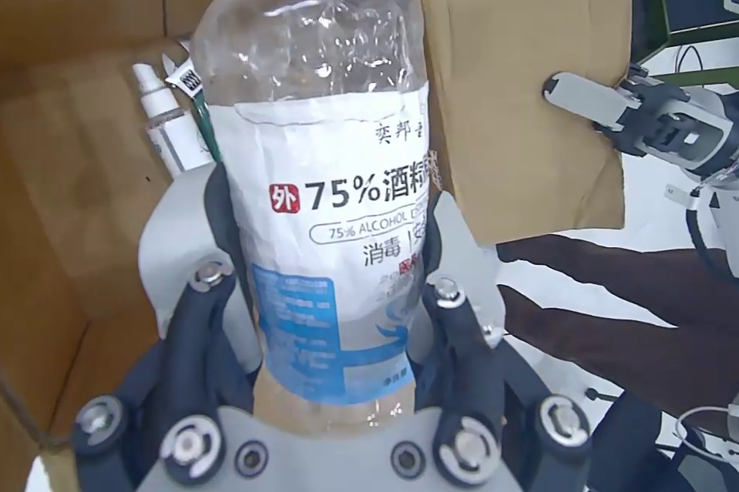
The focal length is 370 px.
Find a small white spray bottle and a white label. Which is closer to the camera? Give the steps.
Small white spray bottle: pixel (170, 127), depth ≈ 32.1 cm
White label: pixel (327, 178), depth ≈ 9.4 cm
Compare the depths: 9.4 < 32.1
Answer: white label
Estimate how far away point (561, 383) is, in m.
1.734
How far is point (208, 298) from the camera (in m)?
0.086
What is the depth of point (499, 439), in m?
0.062
